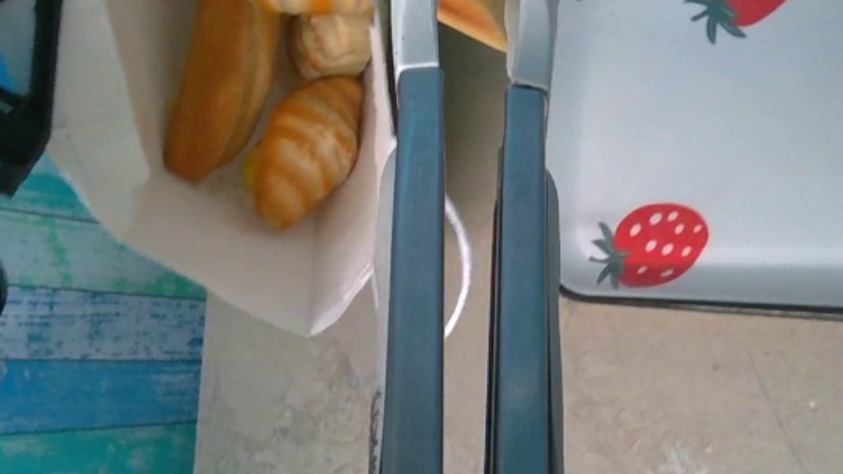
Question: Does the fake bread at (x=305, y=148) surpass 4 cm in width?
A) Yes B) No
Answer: A)

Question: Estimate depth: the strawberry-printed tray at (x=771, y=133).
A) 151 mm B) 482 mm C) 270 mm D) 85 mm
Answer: C)

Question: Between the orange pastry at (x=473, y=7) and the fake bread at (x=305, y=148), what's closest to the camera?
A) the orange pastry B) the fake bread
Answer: A)

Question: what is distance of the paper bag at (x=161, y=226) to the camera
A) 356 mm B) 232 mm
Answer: A)

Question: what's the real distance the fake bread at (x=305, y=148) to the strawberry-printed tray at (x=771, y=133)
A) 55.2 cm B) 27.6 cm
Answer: B)

